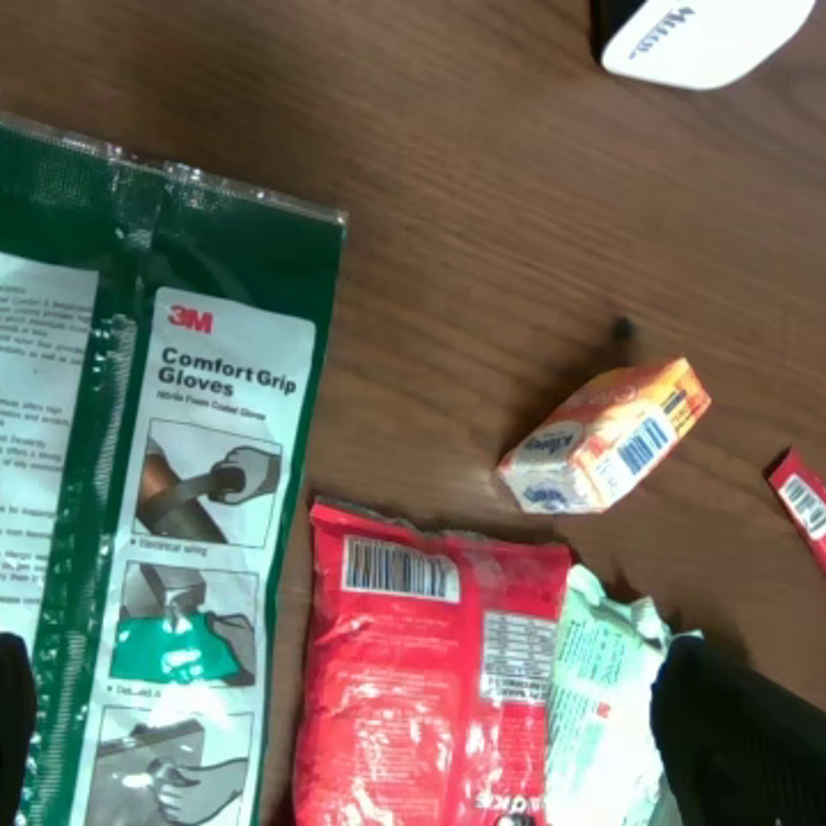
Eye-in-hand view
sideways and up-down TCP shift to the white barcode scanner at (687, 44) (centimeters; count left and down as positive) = (-15.9, -7.5)
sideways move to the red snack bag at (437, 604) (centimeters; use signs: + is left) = -3.6
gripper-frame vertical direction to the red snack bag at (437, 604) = down
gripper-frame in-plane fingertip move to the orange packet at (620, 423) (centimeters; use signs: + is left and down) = (-10.7, 5.5)
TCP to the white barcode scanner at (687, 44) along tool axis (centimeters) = 30.6
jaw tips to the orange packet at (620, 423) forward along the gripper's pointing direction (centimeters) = 18.1
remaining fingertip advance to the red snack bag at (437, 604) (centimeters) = 13.7
